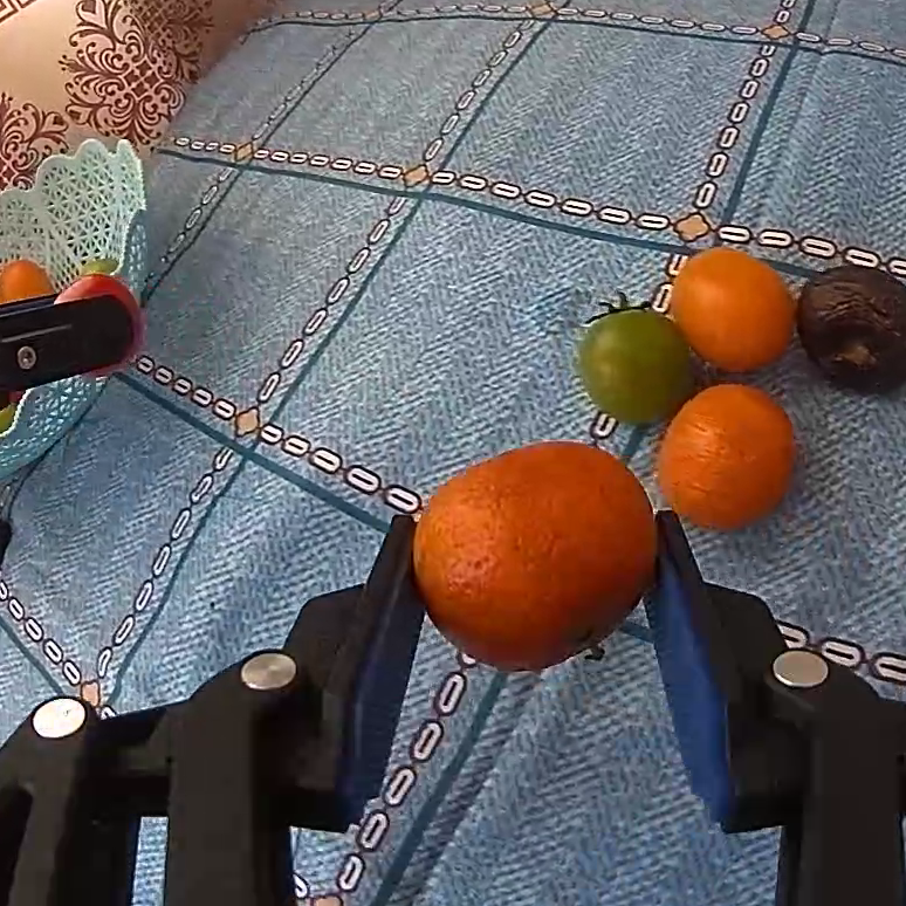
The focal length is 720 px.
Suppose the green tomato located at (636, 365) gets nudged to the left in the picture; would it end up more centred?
yes

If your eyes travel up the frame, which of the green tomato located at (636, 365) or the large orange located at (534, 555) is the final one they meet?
the green tomato

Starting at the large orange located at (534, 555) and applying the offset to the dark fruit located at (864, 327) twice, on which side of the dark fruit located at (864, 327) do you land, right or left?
right

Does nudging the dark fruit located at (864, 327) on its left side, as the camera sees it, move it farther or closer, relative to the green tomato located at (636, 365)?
farther

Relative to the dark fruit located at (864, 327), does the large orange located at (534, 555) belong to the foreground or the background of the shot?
the foreground

